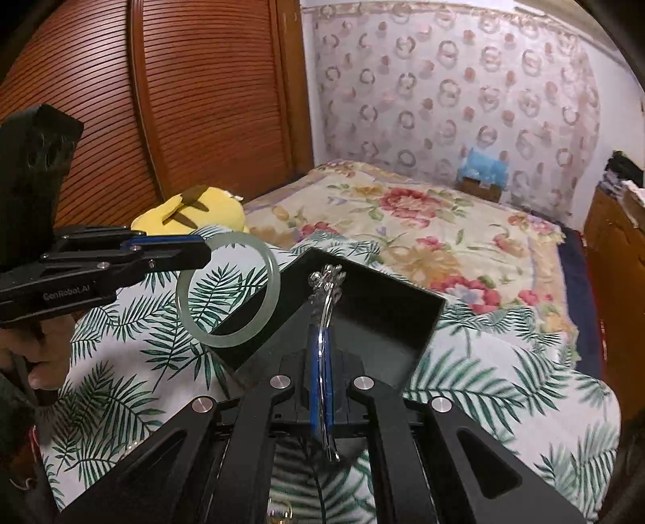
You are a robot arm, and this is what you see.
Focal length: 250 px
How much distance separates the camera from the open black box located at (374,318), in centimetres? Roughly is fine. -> 21 cm
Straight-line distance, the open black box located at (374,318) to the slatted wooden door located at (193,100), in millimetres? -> 970 mm
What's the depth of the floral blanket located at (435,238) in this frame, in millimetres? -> 793 mm
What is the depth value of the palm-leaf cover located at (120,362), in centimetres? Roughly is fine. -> 20 cm
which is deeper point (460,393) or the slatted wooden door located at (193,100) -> the slatted wooden door located at (193,100)
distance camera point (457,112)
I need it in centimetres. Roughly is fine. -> 131 cm
